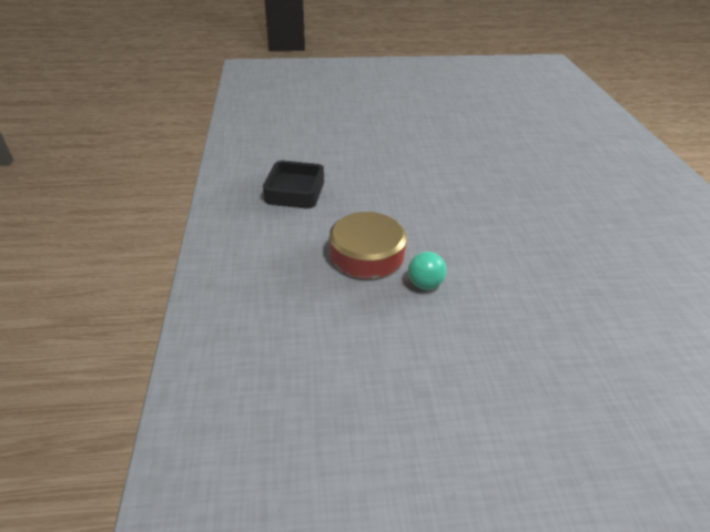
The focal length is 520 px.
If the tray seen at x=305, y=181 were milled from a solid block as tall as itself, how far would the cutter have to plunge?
1.6 centimetres
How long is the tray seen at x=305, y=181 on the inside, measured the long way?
6.3 centimetres
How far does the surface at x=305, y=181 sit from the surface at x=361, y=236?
17.4 centimetres
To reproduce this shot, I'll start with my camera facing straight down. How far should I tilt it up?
49 deg
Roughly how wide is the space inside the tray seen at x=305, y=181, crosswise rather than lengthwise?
5.6 centimetres
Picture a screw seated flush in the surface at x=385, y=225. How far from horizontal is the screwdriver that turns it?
90 deg
